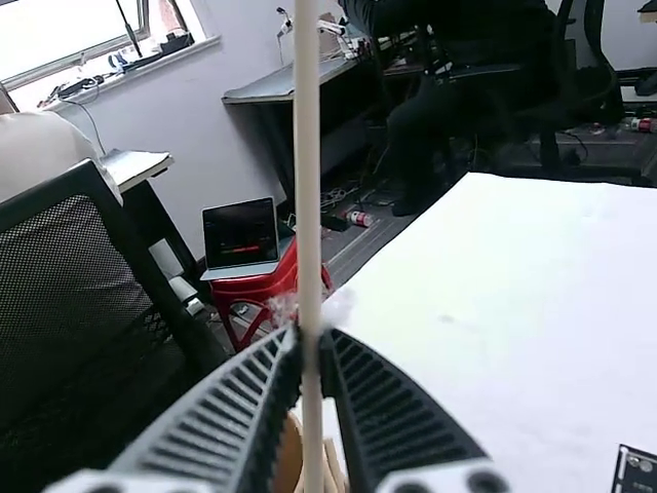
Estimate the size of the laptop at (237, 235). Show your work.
Actual size ≈ 21.2 cm
Opposite edges: (234, 204), (242, 276)
Size in the image = sqrt((242 - 234)^2 + (276 - 204)^2) = 72 px
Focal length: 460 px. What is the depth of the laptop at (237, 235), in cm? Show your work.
Distance = focal length * actual size / size in the image = 460 * 21.2 / 72 = 135.4 cm
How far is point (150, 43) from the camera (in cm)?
204.5
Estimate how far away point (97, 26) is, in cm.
196.3
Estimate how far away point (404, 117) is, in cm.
187.8
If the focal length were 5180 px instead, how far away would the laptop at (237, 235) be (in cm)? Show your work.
Distance = focal length * actual size / size in the image = 5180 * 21.2 / 72 = 1525.2 cm
